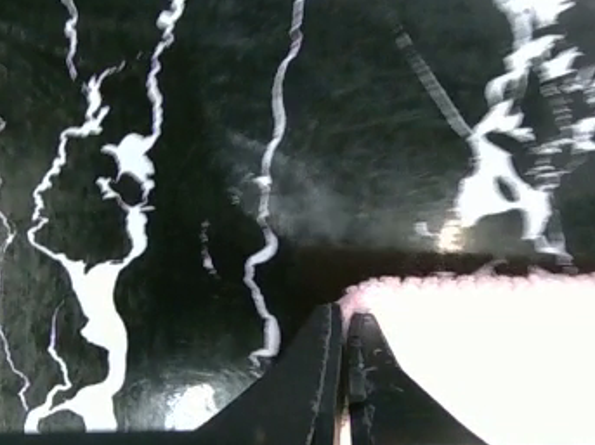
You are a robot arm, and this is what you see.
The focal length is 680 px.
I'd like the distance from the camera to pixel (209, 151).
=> 6.0 inches.
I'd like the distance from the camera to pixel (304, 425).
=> 3.3 inches.
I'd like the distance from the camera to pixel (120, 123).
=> 5.8 inches.
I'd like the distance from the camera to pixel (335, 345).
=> 4.7 inches.
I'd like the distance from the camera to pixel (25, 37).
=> 5.5 inches.
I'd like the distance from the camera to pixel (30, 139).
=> 5.6 inches.
